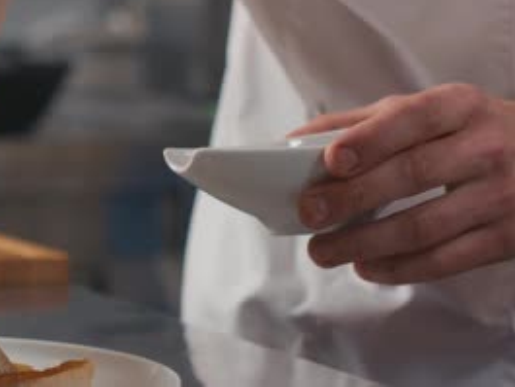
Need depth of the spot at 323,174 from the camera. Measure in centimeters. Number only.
109.4
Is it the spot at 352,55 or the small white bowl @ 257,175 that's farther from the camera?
spot at 352,55
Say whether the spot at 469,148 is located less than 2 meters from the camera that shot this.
yes
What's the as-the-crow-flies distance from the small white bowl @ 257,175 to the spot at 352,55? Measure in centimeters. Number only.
34.2
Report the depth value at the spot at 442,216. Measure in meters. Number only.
1.149
